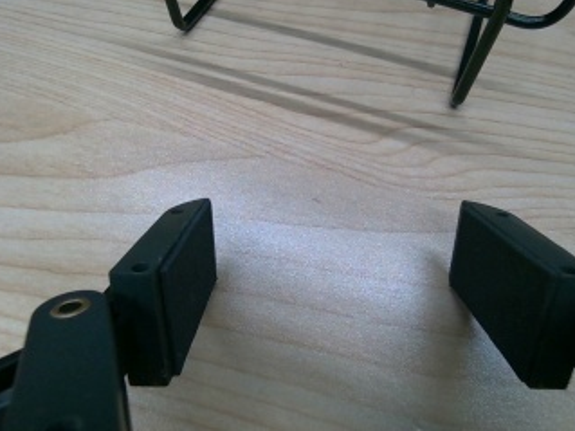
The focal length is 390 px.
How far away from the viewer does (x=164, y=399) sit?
0.093m

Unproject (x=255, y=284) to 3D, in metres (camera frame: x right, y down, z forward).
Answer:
(-0.009, 0.018, 0.105)

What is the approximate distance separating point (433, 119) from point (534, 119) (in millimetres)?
35

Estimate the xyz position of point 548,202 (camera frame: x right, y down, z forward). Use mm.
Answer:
(79, -4, 115)

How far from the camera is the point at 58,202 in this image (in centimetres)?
11.9

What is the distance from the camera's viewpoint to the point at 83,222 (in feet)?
0.379

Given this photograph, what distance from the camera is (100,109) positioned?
0.449 ft

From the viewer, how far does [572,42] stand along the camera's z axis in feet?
0.483

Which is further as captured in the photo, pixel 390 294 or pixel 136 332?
pixel 390 294

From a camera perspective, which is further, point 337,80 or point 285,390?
point 337,80

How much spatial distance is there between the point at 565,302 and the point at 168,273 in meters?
0.065

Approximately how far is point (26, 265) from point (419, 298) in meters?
0.107

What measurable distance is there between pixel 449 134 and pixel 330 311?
71mm

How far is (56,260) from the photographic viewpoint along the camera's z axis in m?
0.110

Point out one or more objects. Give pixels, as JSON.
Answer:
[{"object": "wire basket", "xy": [469, 60]}]

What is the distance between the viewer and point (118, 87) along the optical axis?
0.464 ft

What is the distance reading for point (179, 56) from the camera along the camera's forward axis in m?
0.148

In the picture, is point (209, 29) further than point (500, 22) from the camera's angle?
Yes
